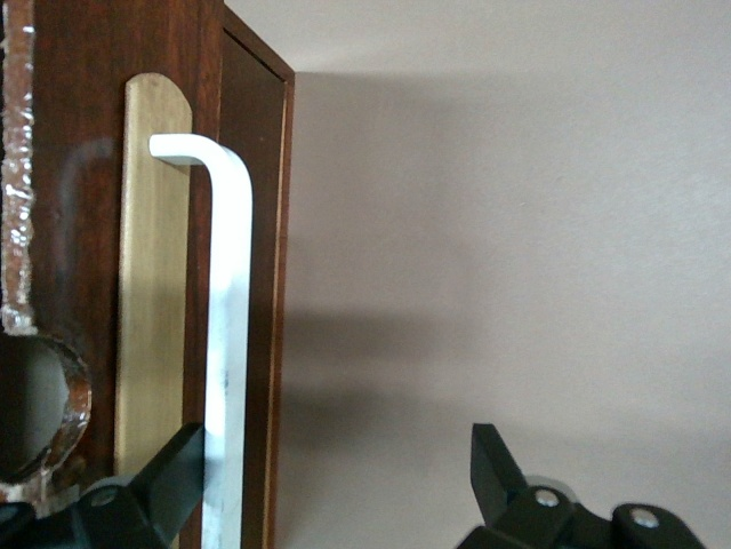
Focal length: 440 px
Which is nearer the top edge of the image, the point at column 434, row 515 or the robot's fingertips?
the robot's fingertips
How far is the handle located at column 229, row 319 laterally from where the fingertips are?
left by 3.1 centimeters
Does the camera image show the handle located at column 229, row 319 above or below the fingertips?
above
